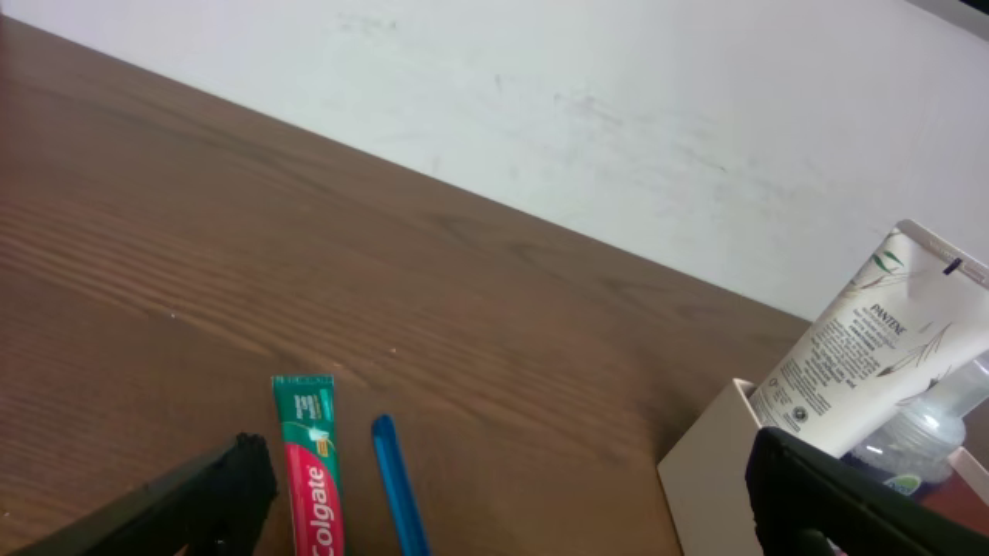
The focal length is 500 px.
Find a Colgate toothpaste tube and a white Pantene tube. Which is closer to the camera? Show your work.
Colgate toothpaste tube: at (303, 393), depth: about 28.3 cm
White Pantene tube: at (901, 329), depth: about 24.2 cm
Comparison: 24.2 < 28.3
Closer to the camera: white Pantene tube
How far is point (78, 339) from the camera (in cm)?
27.0
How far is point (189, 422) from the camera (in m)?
0.256
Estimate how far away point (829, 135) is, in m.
0.560
